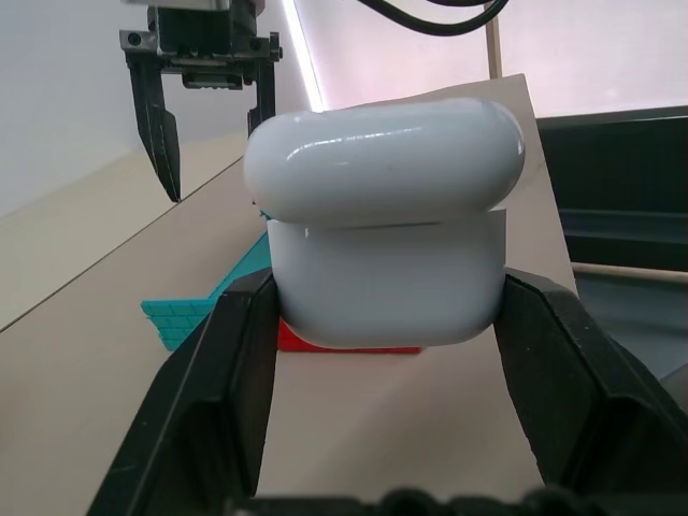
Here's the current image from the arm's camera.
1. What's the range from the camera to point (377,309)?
8.7 centimetres.
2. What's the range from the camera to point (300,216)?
7.4 centimetres.
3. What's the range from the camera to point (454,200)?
7.2 centimetres.
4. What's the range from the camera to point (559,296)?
7.3 centimetres.
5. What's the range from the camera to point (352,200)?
7.2 centimetres.
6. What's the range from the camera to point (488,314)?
8.7 centimetres.
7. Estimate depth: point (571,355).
6.4 centimetres.
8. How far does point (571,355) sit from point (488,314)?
2.4 centimetres.
